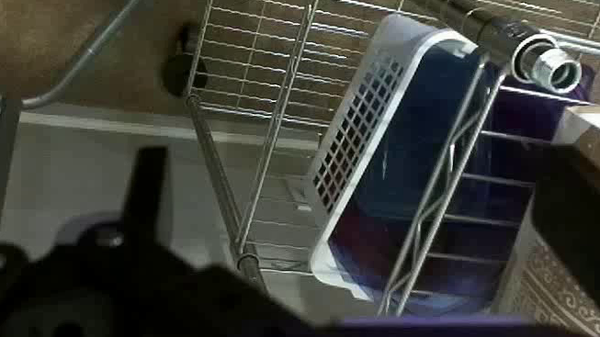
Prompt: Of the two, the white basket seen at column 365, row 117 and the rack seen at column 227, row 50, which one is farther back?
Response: The rack

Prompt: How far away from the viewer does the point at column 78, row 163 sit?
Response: 119.8 centimetres

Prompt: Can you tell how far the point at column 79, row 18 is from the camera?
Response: 127.4 centimetres

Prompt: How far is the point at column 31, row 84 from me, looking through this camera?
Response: 130.8 centimetres

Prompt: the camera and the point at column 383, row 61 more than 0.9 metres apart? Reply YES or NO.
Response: NO

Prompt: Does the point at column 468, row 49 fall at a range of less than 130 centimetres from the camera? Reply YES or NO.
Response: YES

